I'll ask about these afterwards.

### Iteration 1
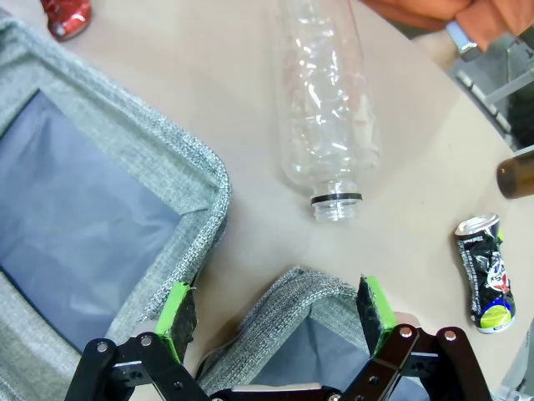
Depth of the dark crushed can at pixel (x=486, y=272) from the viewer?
25.0 centimeters

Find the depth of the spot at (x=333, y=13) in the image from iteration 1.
22.0 centimeters

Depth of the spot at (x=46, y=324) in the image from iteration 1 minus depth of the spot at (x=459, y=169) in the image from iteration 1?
-10.3 centimeters


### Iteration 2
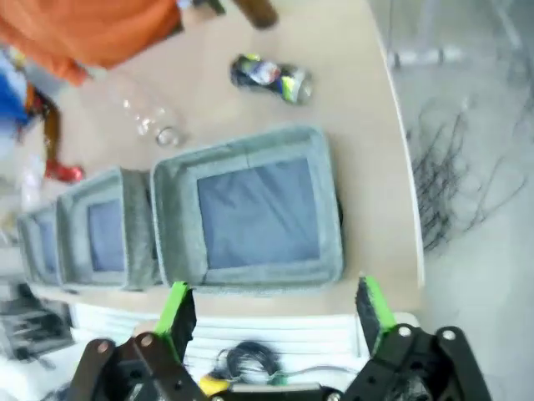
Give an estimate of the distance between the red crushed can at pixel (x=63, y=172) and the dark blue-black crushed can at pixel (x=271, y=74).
55.9 centimeters

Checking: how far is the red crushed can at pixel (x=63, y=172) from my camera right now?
62.5 centimeters


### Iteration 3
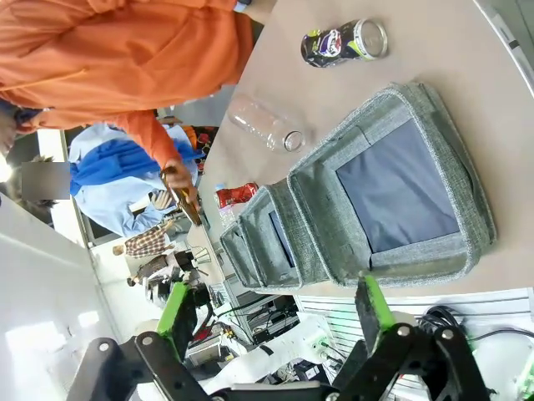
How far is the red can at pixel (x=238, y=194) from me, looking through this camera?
85.8 centimeters

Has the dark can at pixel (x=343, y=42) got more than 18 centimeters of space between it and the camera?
yes

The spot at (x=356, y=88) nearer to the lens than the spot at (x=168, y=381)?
no

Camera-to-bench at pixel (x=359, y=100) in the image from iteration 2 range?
43.6 centimeters

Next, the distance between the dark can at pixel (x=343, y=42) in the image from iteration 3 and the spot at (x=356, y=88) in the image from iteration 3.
9.0 centimeters


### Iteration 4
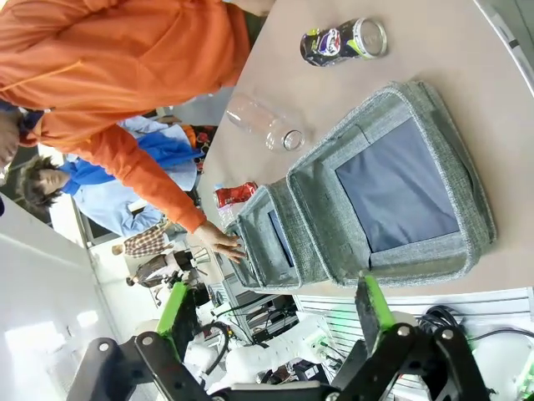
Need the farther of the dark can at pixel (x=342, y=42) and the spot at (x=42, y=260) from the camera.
the spot at (x=42, y=260)

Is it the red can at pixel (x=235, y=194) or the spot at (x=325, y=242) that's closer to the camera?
the spot at (x=325, y=242)


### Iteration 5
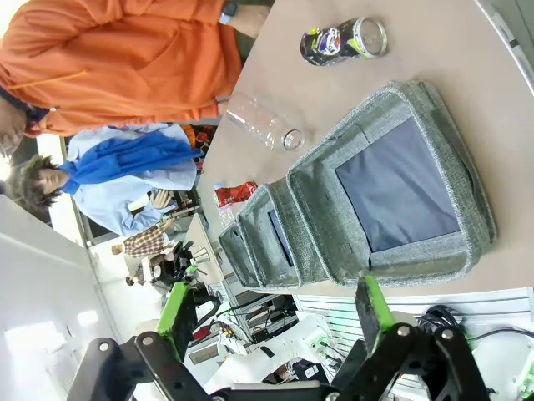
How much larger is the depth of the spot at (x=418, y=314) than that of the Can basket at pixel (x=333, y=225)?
9.1 centimeters

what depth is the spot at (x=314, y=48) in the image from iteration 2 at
46.6 centimeters

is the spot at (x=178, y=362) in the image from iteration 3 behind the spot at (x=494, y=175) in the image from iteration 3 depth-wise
no

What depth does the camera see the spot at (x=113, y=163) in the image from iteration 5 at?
116.3 centimeters

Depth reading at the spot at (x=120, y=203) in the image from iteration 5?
131.0 centimeters

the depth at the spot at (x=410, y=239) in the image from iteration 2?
40.1 centimeters

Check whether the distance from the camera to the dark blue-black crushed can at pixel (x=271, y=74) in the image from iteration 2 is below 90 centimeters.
yes

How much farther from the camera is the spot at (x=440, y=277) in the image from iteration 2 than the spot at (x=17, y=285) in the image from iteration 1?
91.8 centimeters

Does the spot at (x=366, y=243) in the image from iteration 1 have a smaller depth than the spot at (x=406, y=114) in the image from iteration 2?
yes

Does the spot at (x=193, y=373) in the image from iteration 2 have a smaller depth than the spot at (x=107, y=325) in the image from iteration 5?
yes

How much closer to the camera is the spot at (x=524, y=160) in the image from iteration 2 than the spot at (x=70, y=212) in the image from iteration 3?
368.3 centimeters

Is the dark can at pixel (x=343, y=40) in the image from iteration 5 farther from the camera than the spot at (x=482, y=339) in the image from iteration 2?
no

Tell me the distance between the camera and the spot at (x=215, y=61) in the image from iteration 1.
27.6 centimeters

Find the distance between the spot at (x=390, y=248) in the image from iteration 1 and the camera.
27.8 centimeters

